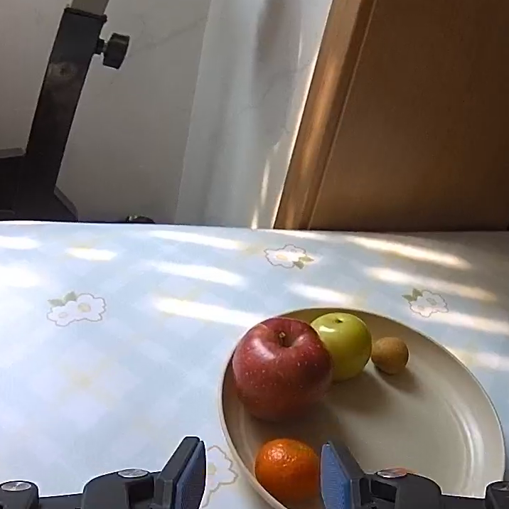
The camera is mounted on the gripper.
1. Does moving the small orange at 288,470 leftward, as the camera sees it, eat into the gap between it and the little brown fruit at 389,354?
(1) yes (2) no
2
2. For the part of the plate at 420,420 to be kept by the crop, which half of the frame should be trimmed off, left or right?
(1) left (2) right
1
3. Which side of the small orange at 288,470, right or left from the camera's view, is farther from the little brown fruit at 389,354 for a hand to reach in?
(1) left (2) right
1
